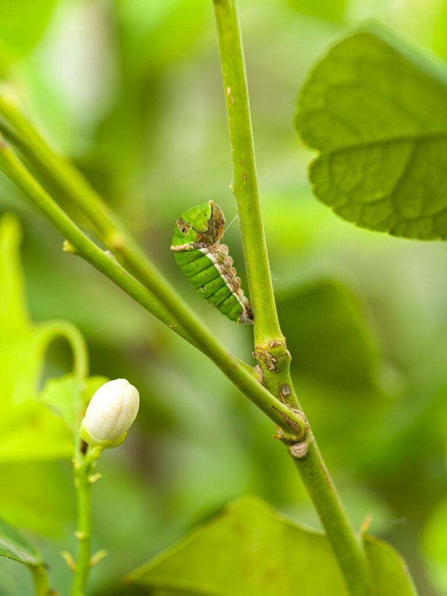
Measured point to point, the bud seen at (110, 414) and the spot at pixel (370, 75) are 3.4 inches apart.
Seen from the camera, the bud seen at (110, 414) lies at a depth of 8.5 inches.
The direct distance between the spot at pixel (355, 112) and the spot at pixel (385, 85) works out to 0.4 inches.
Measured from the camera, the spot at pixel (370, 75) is 8.0 inches away.
